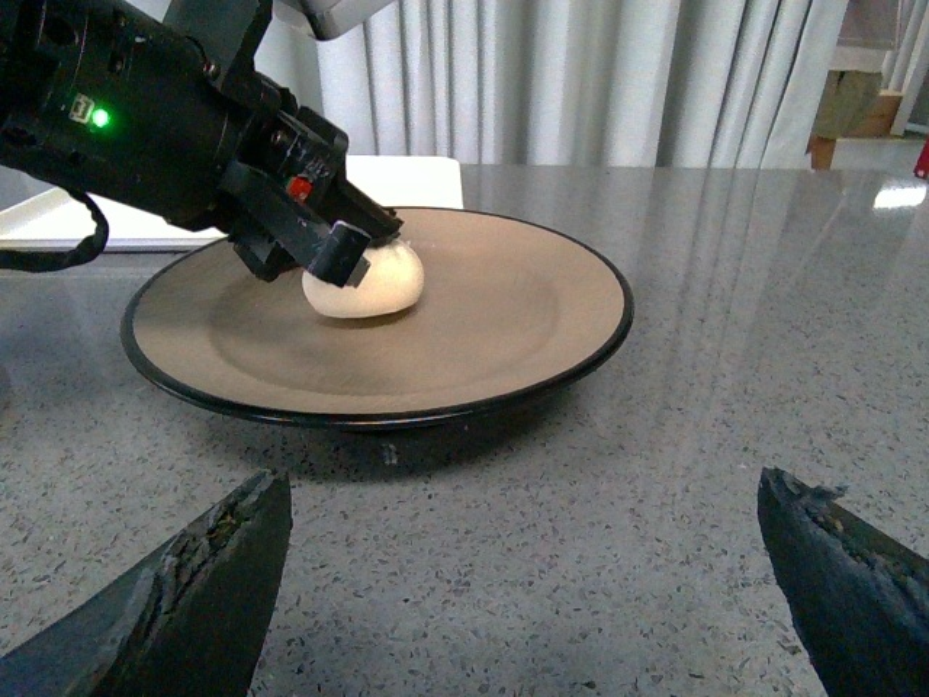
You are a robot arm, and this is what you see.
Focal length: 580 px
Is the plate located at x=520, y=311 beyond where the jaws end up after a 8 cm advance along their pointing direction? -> Yes
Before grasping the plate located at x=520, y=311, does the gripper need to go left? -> No
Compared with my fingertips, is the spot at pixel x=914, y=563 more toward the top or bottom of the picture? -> Bottom
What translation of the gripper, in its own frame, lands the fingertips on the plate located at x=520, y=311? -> Right: 1.9 cm, then down: 5.8 cm, then forward: 18.9 cm
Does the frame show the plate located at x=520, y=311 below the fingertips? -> No
